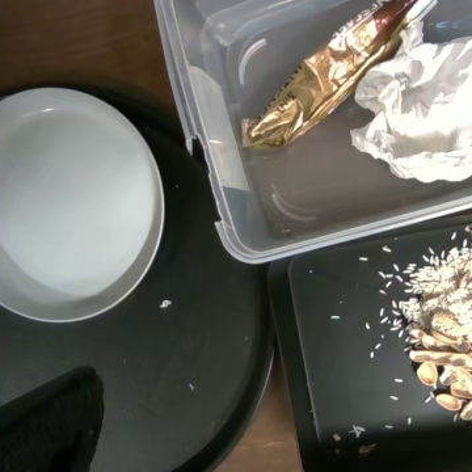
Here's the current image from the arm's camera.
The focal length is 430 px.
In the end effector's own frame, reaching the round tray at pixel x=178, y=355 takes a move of 0.103 m to the left, 0.167 m down and 0.207 m forward.
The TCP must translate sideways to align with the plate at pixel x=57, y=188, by 0.207 m to the left.
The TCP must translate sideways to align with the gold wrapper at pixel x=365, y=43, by 0.043 m to the right.
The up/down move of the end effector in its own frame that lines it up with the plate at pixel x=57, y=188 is 0.040 m down.
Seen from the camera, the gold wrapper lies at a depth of 0.302 m.
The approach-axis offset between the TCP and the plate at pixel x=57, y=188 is 0.266 m.
